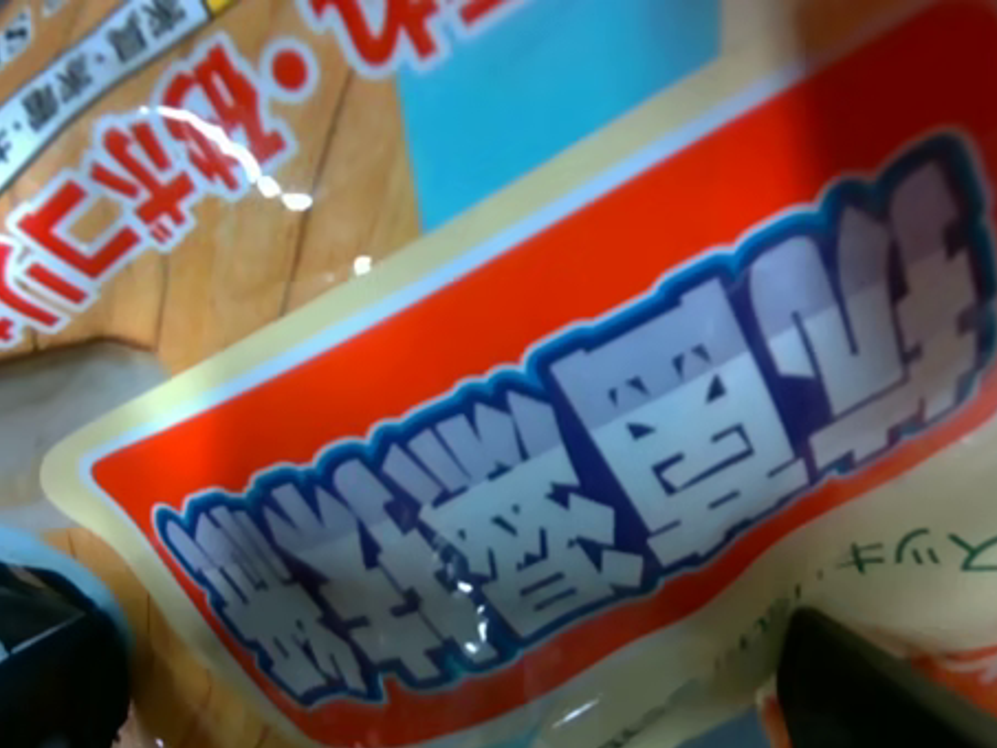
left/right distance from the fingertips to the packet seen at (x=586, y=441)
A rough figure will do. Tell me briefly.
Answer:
Something like 13 mm to the right.
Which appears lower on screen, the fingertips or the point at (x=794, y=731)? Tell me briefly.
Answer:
In the photo, the point at (x=794, y=731) appears lower than the fingertips.
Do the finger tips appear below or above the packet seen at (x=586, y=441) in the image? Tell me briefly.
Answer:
In the image, the finger tips are below the packet seen at (x=586, y=441).
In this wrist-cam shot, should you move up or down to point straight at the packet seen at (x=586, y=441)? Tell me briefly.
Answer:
Direction: up.
